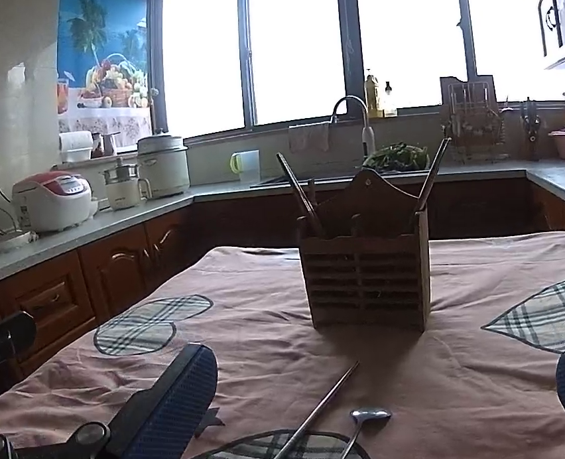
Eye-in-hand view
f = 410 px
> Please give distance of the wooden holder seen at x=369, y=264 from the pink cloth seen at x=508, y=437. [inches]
9.9 in
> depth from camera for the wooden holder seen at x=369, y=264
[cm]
45.1 cm
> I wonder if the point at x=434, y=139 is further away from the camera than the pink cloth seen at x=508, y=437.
yep
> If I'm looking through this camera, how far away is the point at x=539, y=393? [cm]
27.0 cm
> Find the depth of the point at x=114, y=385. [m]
0.411 m
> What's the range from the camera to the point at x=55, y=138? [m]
1.715 m
